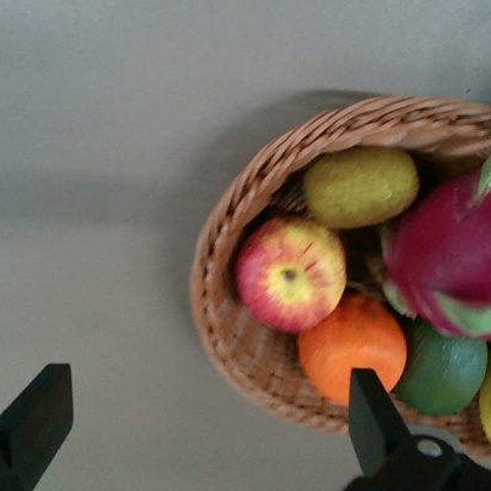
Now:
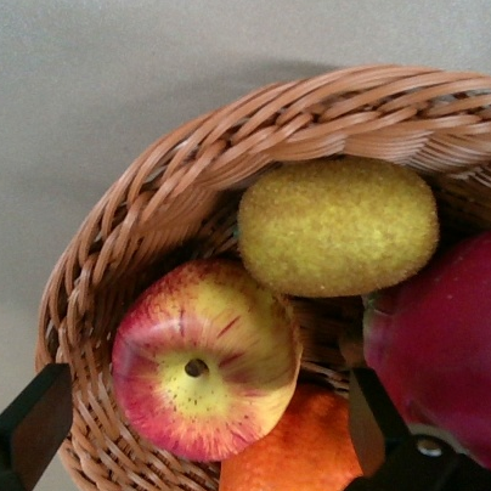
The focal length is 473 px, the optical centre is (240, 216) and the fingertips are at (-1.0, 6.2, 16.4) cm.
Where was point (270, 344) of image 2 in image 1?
[331, 255]
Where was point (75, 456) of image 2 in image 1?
[216, 342]
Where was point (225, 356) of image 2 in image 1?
[307, 264]
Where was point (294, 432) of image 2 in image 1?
[345, 315]
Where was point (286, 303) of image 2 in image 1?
[334, 235]
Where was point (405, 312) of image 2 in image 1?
[405, 229]
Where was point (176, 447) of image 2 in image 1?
[282, 323]
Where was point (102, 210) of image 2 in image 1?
[235, 189]
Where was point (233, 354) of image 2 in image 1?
[312, 262]
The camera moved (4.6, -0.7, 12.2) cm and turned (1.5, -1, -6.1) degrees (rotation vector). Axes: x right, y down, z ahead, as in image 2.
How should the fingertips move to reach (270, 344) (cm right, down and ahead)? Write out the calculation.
Match in image 1: (331, 255)
Lens distortion: small
With the camera's turn undone = (331, 255) rotated by (-1.5, 1, 6.1) degrees = (334, 278)
Disparity in y = 278 - 344 = -66 px
Pixels from centre = 278 - 216 = 62 px
Depth = (focal length × move down - pixels from centre × move ahead) / disparity = (473 × (-0.7) - 62 × 12.2) / (-66) = (-331.1 - 756.4) / (-66) = -1087.5 / (-66) = 16.5 cm
Right of the camera = (x - centre x) × depth / focal length = (270 - 240) × 16.5 / 473 = 1.0 cm
Down from the camera = (y - centre y) × depth / focal length = (344 - 216) × 16.5 / 473 = 4.5 cm
Offset = (right, down, depth) - fingertips = (1.0, 4.5, 16.5) - (-1.0, 6.2, 16.4) = (2.0, -1.7, 0.1) cm
Would the fingertips close on that exact spot? maybe
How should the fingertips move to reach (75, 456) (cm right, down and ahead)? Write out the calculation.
Match in image 1: (216, 342)
Lens distortion: small
With the camera's turn undone = (216, 342) rotated by (-1.5, 1, 6.1) degrees = (210, 352)
Disparity in x = 210 - 75 = 135 px
Pixels from centre = 210 - 240 = -30 px
Depth = (focal length × move right - pixels from centre × move ahead) / disparity = (473 × 4.6 - (-30) × 12.2) / 135 = (2175.8 - (-366)) / 135 = 2541.8 / 135 = 18.8 cm
Right of the camera ≈ -6.7 cm
Down from the camera ≈ 9.6 cm
Offset = (right, down, depth) - fingertips = (-6.7, 9.6, 18.8) - (-1.0, 6.2, 16.4) = (-5.7, 3.4, 2.4) cm
Would the fingertips close on that exact spot? no
